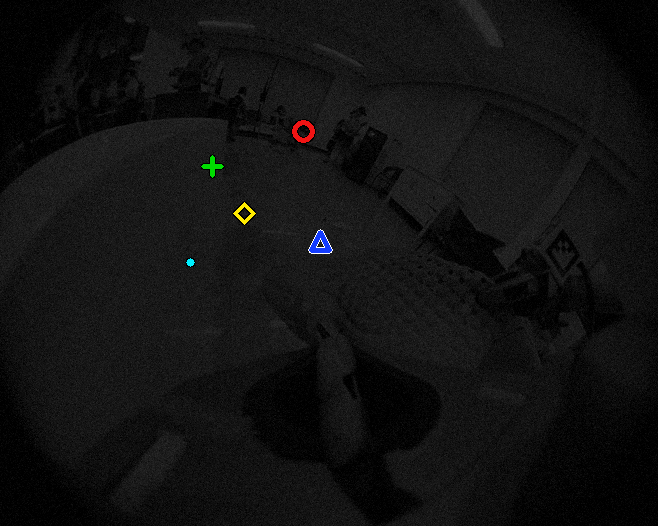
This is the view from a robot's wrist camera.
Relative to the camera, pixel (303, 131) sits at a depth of 4.114 m.
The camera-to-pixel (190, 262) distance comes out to 0.296 m.
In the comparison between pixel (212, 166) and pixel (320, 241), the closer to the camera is pixel (212, 166).
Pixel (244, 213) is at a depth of 0.952 m.
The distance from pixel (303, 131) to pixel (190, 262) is 5.872 m.
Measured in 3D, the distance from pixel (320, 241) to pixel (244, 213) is 0.571 m.
